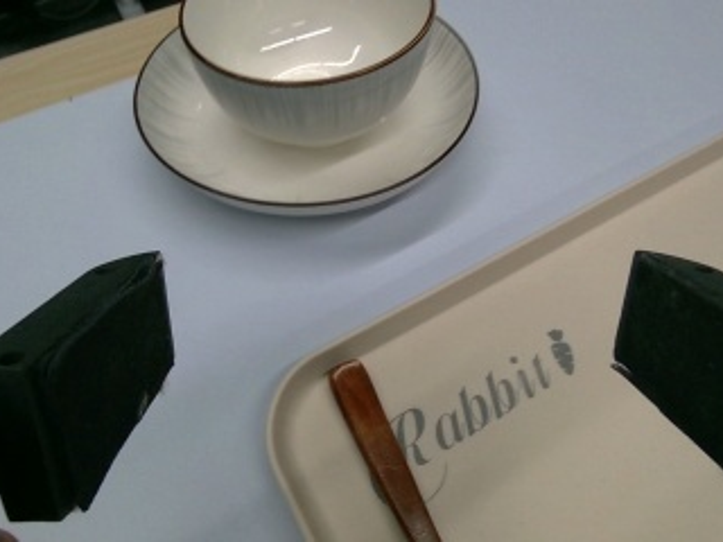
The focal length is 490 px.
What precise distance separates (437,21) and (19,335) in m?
0.281

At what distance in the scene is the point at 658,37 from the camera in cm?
32.2

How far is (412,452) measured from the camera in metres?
0.186

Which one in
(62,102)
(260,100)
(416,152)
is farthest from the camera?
(62,102)

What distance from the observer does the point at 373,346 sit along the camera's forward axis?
20.5cm

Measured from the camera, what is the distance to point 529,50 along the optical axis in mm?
314

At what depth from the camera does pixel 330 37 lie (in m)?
0.261

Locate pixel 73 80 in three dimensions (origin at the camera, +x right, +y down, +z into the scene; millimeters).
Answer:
(-200, -133, 335)

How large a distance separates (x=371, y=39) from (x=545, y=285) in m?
0.153

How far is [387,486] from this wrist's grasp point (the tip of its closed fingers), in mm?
96

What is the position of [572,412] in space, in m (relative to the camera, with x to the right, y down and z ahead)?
(0.083, 0.056, 0.193)

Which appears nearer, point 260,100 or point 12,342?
point 12,342

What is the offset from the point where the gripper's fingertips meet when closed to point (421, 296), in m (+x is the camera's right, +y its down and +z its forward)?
(0.016, 0.005, 0.094)

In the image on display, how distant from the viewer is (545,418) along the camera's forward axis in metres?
0.192

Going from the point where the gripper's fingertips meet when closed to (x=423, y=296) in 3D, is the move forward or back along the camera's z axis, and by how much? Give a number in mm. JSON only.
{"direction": "forward", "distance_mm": 94}

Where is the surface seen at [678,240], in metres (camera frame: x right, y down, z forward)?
(0.153, -0.015, 0.235)

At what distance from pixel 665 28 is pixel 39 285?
0.407 meters

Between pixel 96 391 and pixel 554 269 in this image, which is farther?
pixel 554 269

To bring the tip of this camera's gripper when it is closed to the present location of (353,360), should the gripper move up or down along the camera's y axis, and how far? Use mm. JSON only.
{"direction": "down", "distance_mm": 30}

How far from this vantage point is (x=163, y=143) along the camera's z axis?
0.244m

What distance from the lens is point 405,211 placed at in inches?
9.74

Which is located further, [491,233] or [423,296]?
[491,233]

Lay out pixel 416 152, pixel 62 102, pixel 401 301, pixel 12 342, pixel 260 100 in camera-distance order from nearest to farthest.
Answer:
pixel 12 342
pixel 260 100
pixel 401 301
pixel 416 152
pixel 62 102

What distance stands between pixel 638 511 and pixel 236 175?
8.93 inches

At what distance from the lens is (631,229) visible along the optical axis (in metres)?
0.238

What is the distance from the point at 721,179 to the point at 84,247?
327 millimetres

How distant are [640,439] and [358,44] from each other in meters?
0.227
